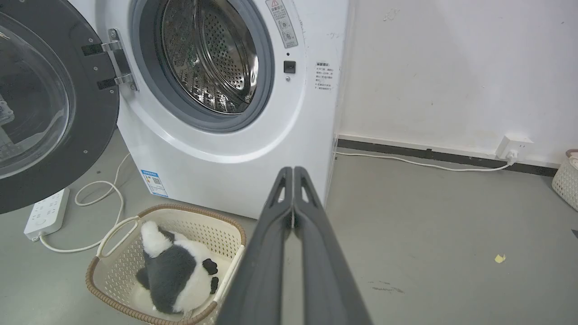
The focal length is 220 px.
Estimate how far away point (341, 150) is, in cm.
104.3
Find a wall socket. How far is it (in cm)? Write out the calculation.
Pixel: (515, 142)
Endpoints: (499, 144), (529, 151)
Apparent span = sqrt((529 - 499)**2 + (151 - 144)**2) = 31 px
Real span ~ 11.0 cm
Depth = focal length * real span / apparent span = 220 * 11.0 / 31 = 78.1 cm
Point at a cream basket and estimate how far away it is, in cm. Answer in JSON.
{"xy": [207, 227], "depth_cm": 57.1}
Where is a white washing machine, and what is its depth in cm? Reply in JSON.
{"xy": [219, 68], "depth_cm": 83.5}
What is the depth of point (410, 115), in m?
0.901
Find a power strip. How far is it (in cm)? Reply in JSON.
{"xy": [47, 215], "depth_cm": 70.5}
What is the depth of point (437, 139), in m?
0.925
